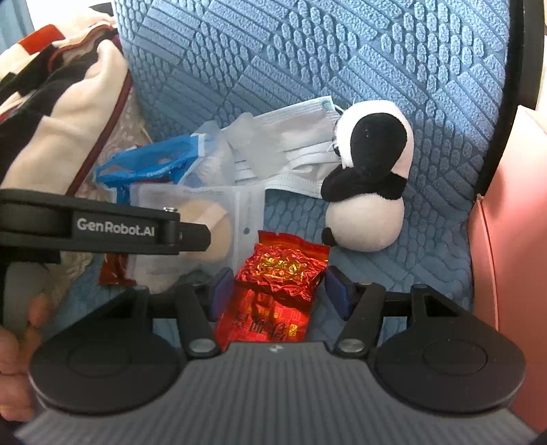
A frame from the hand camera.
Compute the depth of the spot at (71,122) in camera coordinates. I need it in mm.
about 181 mm

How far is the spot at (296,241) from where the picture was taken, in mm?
about 154 mm

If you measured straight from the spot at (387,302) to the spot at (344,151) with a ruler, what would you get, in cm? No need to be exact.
about 10 cm

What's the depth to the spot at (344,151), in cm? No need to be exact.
about 16 cm

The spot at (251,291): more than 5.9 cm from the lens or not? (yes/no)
yes

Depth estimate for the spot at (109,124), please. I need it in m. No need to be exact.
about 0.22 m

